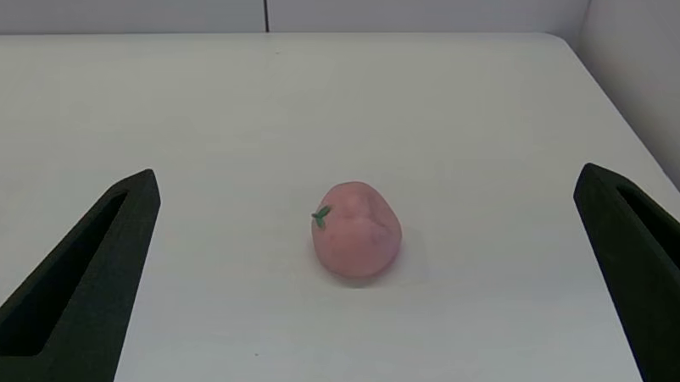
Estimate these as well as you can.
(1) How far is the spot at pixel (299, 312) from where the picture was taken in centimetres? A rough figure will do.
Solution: 44 centimetres
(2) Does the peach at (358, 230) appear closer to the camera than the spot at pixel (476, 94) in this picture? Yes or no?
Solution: yes
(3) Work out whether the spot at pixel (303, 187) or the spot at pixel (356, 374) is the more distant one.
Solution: the spot at pixel (303, 187)
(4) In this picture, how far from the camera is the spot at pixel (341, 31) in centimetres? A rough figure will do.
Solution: 83 centimetres
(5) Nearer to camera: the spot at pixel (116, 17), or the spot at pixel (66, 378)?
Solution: the spot at pixel (66, 378)
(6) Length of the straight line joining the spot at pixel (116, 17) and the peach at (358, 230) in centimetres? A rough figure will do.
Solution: 57 centimetres
